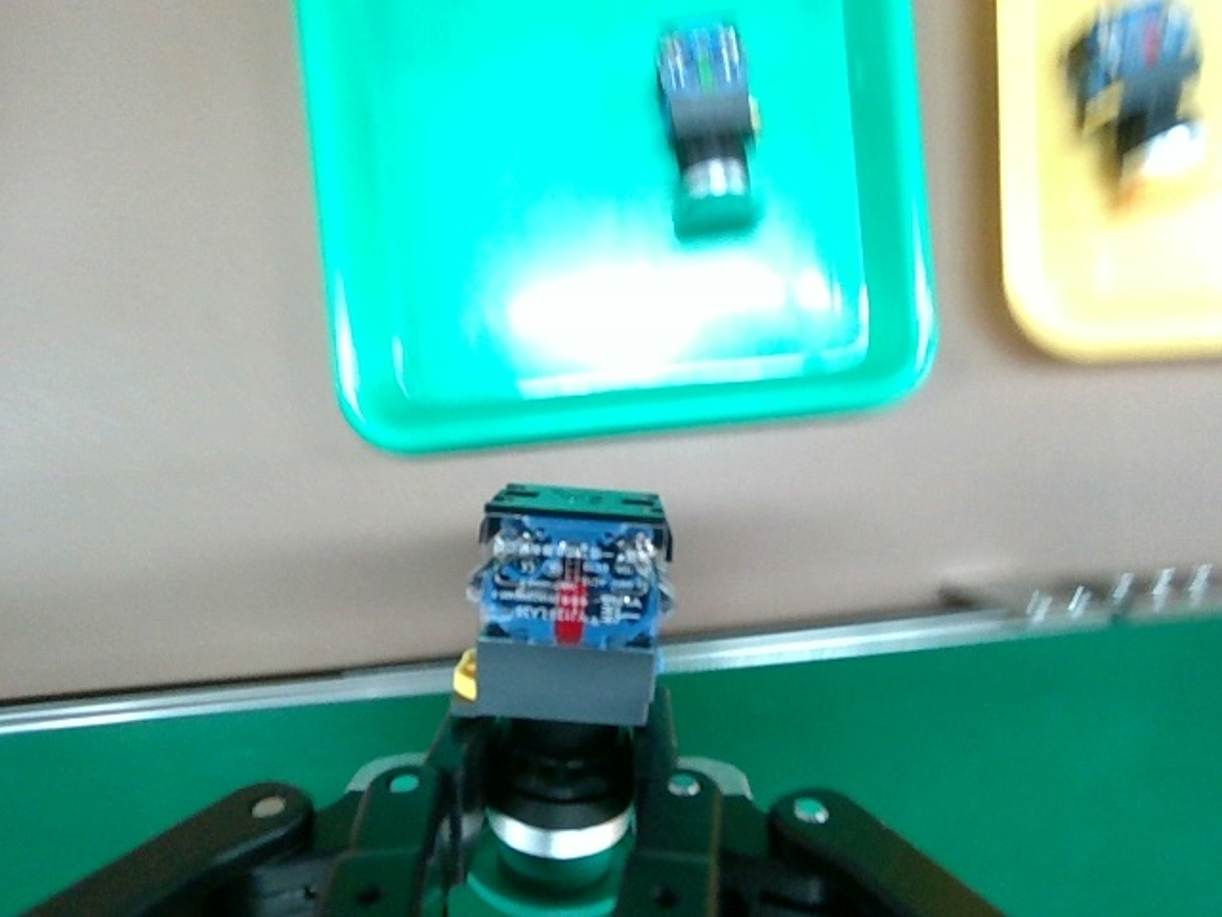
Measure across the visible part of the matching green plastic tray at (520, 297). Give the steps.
Real size ≈ 24.9 cm
Edges: (322, 229), (923, 184)
Size in pixels = √((923 − 322)² + (229 − 184)²) = 603 px
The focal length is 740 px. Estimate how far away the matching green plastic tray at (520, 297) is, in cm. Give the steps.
Depth = focal length × real size ÷ size in pixels = 740 × 24.9 ÷ 603 = 30.6 cm
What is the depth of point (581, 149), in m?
0.325
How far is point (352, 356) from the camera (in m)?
0.309
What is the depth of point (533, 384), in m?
0.330
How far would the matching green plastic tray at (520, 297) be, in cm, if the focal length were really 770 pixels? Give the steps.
Depth = focal length × real size ÷ size in pixels = 770 × 24.9 ÷ 603 = 31.8 cm
